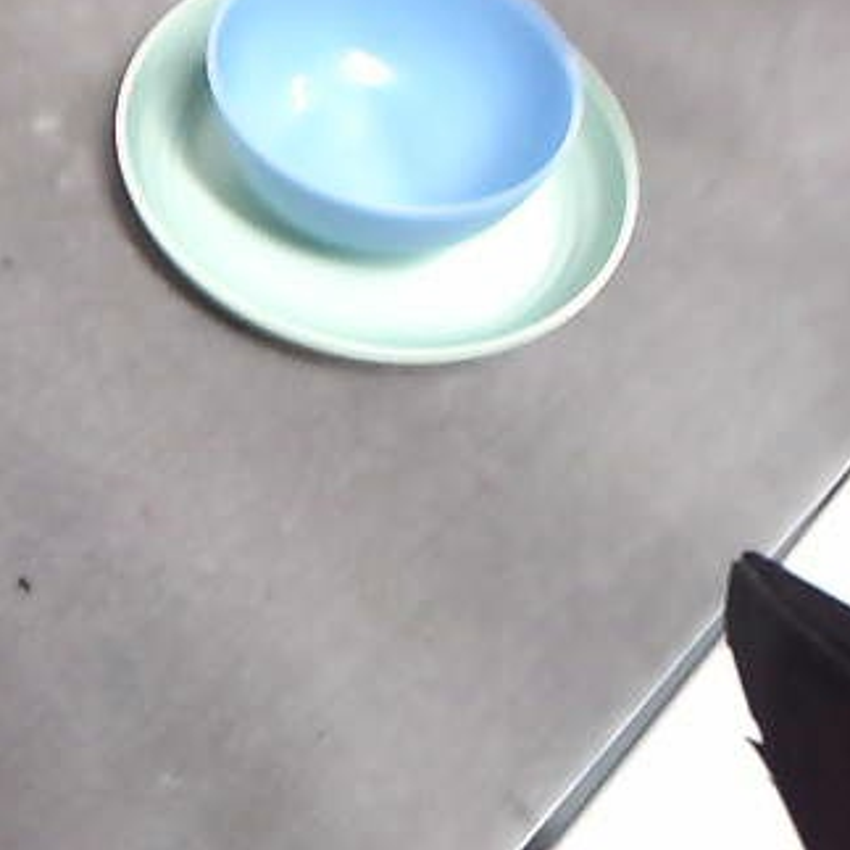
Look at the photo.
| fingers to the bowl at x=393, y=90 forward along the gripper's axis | 15.1 inches. |
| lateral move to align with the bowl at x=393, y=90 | 1.6 inches right. |
